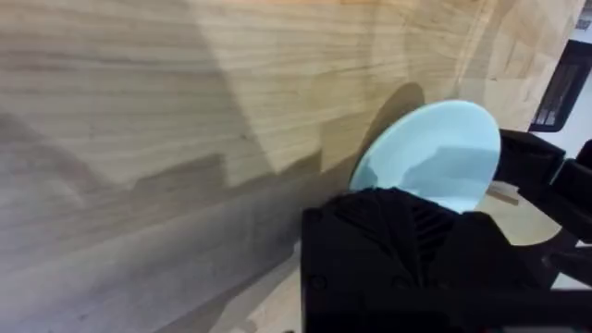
the surface at <91, 197> camera depth: 84 mm.
Euclidean the surface at <185, 182>–the surface at <219, 178>: 13 mm.
the surface at <63, 43> camera range: 68 mm.
viewer distance to the surface at <369, 159>: 190 mm.
the surface at <185, 182> observed depth: 105 mm.
